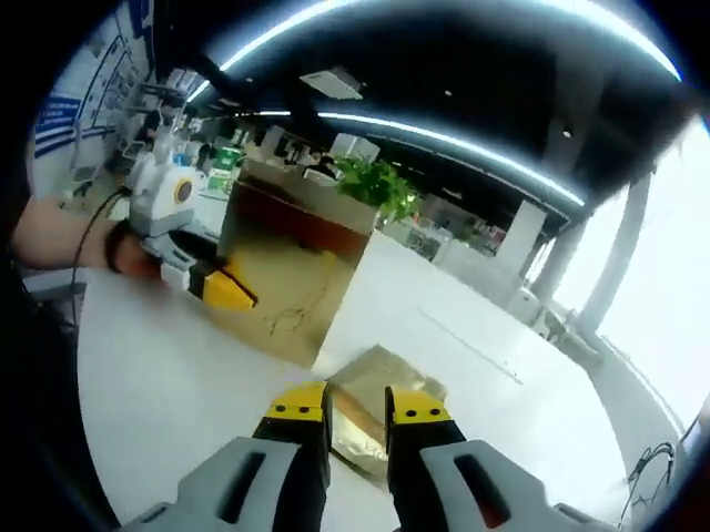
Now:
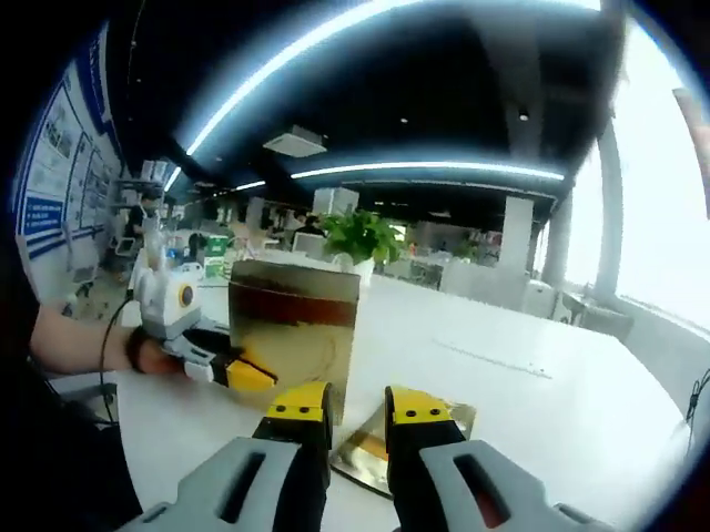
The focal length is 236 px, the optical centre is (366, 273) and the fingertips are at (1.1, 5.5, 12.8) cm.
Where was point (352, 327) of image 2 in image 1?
[354, 266]
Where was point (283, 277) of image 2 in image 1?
[295, 188]
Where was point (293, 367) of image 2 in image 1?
[278, 292]
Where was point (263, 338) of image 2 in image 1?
[254, 253]
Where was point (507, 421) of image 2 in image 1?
[474, 412]
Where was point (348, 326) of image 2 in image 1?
[350, 262]
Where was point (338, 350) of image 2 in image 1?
[331, 287]
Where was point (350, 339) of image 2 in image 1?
[347, 279]
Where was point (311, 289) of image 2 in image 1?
[321, 208]
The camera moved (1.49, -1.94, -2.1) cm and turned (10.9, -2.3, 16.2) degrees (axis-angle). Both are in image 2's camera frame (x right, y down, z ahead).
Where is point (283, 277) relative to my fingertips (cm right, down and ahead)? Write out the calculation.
Same point in image 1: (295, 188)
Lens distortion: too large to triangulate
Depth by eye ≈ 19.7 cm
Right of the camera ≈ -7.2 cm
Down from the camera ≈ 0.3 cm
Offset = (right, down, depth) - fingertips = (-7.2, 0.3, 19.7) - (1.1, 5.5, 12.8) = (-8.3, -5.2, 6.9) cm
Would the fingertips close on that exact spot? no
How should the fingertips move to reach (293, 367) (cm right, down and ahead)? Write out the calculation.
Same point in image 1: (278, 292)
Lens distortion: small
With the camera's turn undone = (278, 292) rotated by (-10.9, 2.3, -16.2) degrees = (300, 361)
Parallax in x = 300 - 293 = 7 px, too small to triangulate
Depth by eye ≈ 20.7 cm
Right of the camera ≈ -7.0 cm
Down from the camera ≈ 9.0 cm
Offset = (right, down, depth) - fingertips = (-7.0, 9.0, 20.7) - (1.1, 5.5, 12.8) = (-8.1, 3.5, 7.9) cm
Would the fingertips close on that exact spot? no
